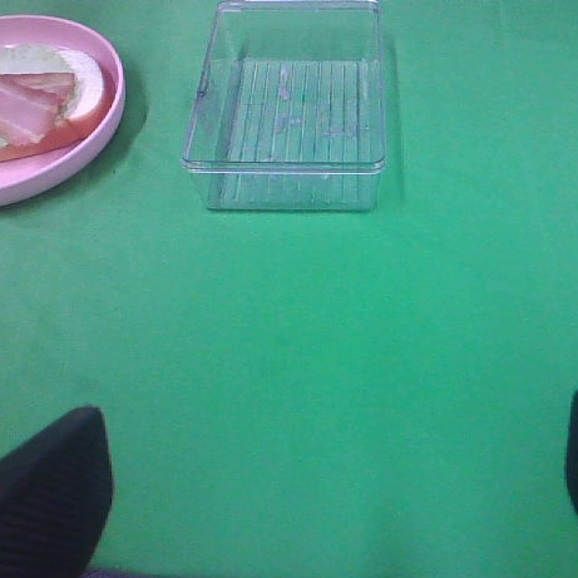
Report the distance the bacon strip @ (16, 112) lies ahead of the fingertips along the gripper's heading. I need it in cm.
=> In the pointing direction, the distance still to close between the jaws and the bacon strip @ (16, 112) is 38.0 centimeters.
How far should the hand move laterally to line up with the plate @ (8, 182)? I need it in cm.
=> The lateral offset of the plate @ (8, 182) from the gripper fingertips is 21.0 centimeters to the left.
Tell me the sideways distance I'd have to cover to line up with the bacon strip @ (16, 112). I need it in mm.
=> Compared with the fingertips, the bacon strip @ (16, 112) sits off to the side by 221 millimeters to the left.
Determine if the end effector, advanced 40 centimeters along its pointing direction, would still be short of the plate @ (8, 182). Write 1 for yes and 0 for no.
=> 0
